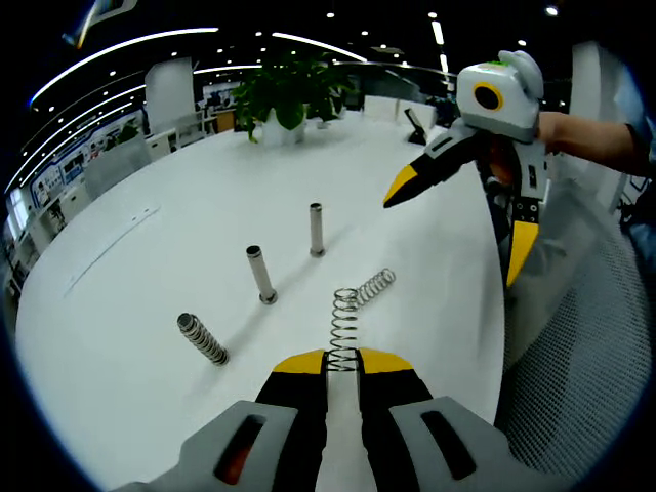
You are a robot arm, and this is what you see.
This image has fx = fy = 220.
Prompt: Please give distance of the surface at (219, 115) from the surface at (354, 153). (Unit: inches)
Response: 159.8

Prompt: Out of the surface at (354, 153) and the surface at (219, 115), which is closer in?
Response: surface at (354, 153)

Prompt: i need the depth for the surface at (210, 272)
(Unit: inches)
Response: 8.5

